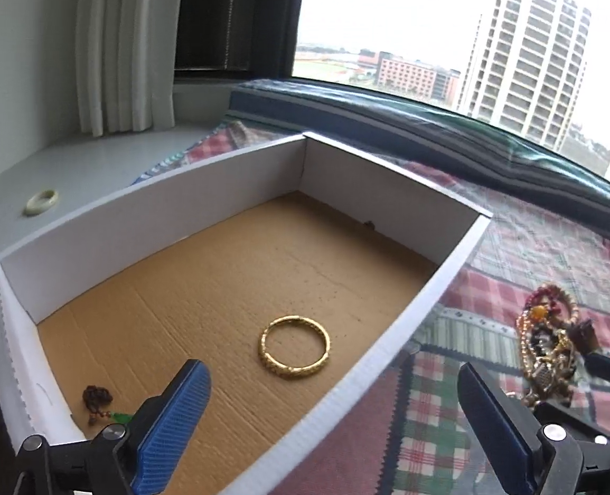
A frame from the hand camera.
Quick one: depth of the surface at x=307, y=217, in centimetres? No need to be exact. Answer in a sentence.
The surface at x=307, y=217 lies at roughly 48 cm from the camera.
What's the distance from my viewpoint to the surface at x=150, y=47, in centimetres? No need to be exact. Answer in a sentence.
The surface at x=150, y=47 sits 66 cm from the camera.
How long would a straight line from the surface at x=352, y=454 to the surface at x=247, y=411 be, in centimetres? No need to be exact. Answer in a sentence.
The real-world distance between the surface at x=352, y=454 and the surface at x=247, y=411 is approximately 9 cm.
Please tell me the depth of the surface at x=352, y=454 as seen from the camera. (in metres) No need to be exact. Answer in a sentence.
The distance from the camera to the surface at x=352, y=454 is 0.21 m.
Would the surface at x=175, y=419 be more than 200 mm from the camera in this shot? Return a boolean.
False
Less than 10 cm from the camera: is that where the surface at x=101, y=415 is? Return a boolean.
False
